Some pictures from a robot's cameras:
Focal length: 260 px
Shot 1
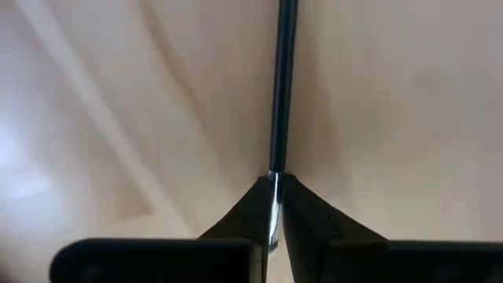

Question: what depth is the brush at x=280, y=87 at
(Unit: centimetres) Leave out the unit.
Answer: 8.2

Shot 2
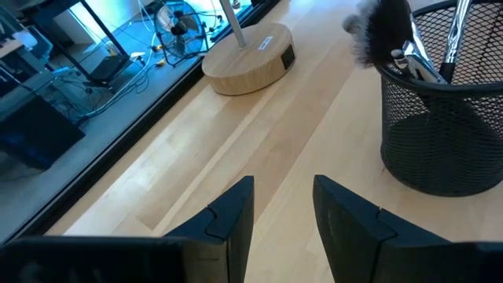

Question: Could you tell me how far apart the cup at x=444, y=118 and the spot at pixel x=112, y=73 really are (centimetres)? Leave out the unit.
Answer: 350.3

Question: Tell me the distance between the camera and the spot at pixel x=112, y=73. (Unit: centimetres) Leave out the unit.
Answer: 302.3

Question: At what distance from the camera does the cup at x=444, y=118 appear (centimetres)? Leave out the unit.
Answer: 13.5

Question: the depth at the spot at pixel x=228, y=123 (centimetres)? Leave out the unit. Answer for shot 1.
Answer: 9.3

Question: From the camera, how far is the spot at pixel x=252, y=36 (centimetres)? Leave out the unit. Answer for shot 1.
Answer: 7.8

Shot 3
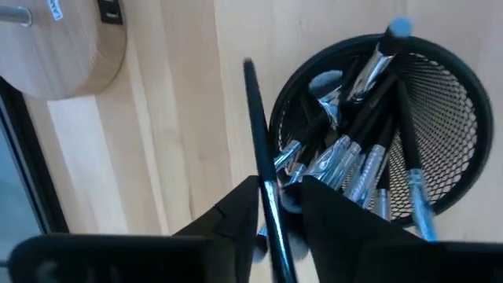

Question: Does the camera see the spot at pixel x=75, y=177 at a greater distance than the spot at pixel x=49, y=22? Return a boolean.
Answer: true

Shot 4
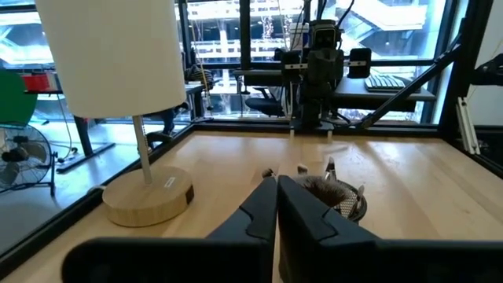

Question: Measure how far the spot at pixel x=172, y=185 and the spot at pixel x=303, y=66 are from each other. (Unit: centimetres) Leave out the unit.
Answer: 36.7

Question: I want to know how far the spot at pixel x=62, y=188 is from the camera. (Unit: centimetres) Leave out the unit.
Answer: 228.8

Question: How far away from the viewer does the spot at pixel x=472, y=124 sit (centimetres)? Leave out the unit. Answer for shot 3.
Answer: 10.2

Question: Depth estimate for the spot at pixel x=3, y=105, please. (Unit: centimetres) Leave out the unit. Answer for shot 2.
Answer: 217.8

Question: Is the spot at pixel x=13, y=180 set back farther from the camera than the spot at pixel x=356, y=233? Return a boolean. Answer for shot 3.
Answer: true

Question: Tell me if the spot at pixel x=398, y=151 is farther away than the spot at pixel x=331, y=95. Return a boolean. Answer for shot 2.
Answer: false

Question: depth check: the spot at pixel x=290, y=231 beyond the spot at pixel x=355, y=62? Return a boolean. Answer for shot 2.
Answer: false

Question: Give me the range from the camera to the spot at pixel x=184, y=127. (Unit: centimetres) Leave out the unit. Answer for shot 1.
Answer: 9.7

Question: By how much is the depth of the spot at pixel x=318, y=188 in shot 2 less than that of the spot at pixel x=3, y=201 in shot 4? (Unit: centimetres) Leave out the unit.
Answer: 202.2

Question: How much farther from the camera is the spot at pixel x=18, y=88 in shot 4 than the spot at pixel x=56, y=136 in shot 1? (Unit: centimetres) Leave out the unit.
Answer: 272.4

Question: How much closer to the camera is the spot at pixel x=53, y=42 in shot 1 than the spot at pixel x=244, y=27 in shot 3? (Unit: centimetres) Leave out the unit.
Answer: 11.4

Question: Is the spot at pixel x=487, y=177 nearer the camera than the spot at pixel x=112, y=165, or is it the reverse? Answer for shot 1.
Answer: spot at pixel x=487, y=177

